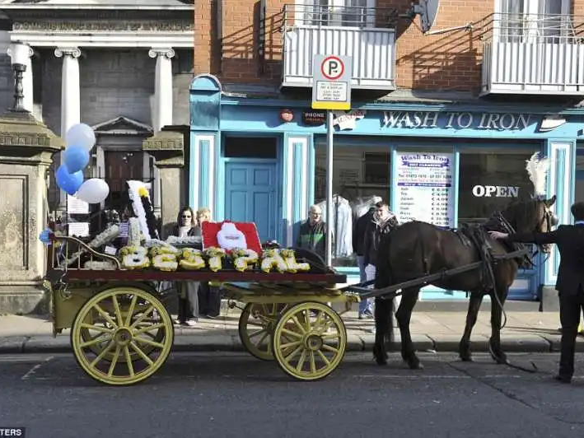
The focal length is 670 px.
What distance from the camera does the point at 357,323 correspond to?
32.6ft

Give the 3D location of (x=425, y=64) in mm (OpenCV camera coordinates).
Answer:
(2338, -2706, 11653)

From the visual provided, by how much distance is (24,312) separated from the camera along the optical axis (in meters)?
10.2

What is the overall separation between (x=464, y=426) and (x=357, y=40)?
7669 millimetres

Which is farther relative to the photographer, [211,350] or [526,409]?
[211,350]

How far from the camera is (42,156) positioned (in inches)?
416

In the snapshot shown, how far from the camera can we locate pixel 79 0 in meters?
26.2

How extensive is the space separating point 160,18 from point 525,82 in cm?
1871

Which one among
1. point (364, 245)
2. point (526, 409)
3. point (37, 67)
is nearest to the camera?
point (526, 409)

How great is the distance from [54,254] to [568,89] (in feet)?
28.7

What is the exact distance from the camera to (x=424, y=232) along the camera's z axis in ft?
24.1

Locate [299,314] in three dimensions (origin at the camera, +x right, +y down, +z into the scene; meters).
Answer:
(0.07, 0.93, 6.53)

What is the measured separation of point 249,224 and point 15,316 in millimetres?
4860

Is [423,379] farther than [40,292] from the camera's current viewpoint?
No

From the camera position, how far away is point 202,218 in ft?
33.3

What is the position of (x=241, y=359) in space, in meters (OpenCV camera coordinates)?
(-0.59, 1.65, 7.82)

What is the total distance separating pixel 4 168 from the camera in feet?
34.1

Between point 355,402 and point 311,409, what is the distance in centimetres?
47

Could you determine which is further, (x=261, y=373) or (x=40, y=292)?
(x=40, y=292)

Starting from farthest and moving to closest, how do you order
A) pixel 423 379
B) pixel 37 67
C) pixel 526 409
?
1. pixel 37 67
2. pixel 423 379
3. pixel 526 409

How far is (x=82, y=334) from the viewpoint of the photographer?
669cm

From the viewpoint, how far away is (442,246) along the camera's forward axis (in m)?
7.40

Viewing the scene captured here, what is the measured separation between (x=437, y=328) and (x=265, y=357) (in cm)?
325
